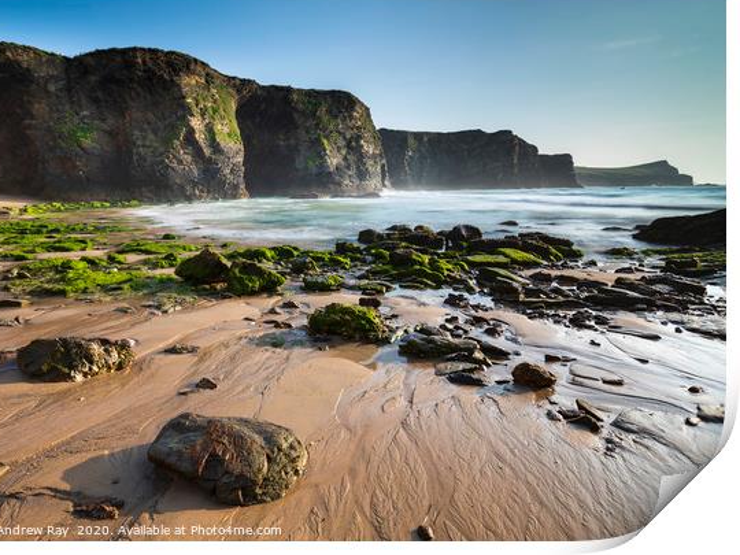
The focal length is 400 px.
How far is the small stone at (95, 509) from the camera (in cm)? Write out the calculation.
Opposite edges: (72, 509), (122, 509)
Actual size ~ 31.4 cm
Size in pixels = 122 - 72 = 50 px
Depth = focal length * actual size / size in pixels = 400 * 31.4 / 50 = 251.2 cm
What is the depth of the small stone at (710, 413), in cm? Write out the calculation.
Opposite edges: (696, 414), (725, 414)
Actual size ~ 28.8 cm
Size in pixels = 725 - 696 = 29 px
Depth = focal length * actual size / size in pixels = 400 * 28.8 / 29 = 397.2 cm
